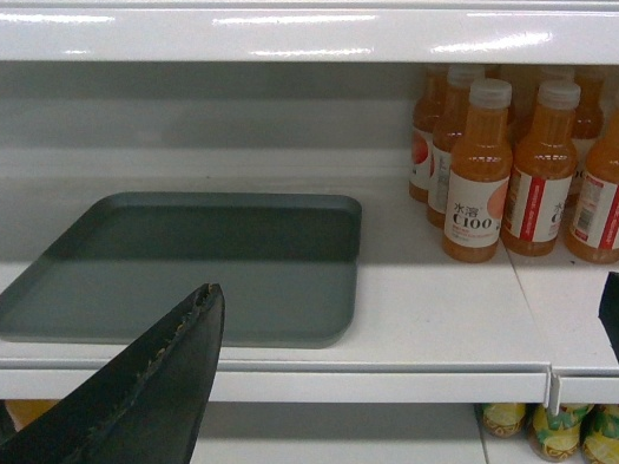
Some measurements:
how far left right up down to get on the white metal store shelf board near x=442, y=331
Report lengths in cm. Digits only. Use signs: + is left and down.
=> -5.8, +26.3
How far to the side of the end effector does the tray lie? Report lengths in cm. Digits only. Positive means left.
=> +11.2
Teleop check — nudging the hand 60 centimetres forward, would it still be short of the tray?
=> No.
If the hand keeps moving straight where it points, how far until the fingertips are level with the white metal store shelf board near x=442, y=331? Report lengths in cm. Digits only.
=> 23.6
